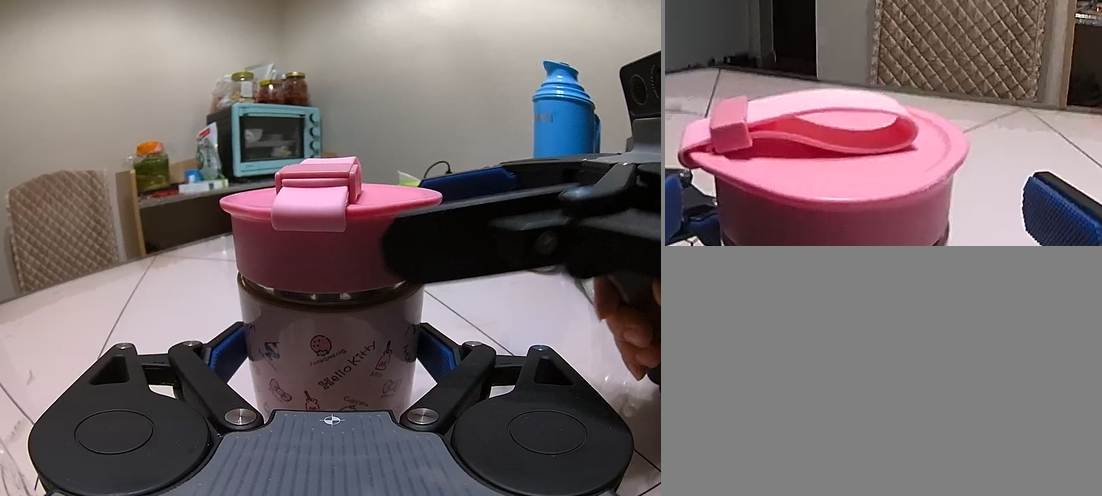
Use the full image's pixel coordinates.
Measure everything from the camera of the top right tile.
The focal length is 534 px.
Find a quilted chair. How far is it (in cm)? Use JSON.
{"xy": [964, 13], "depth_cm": 123.1}
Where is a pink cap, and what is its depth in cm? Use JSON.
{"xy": [835, 198], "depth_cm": 13.8}
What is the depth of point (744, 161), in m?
0.157
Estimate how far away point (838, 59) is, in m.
1.583
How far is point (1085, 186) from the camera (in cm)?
41.3
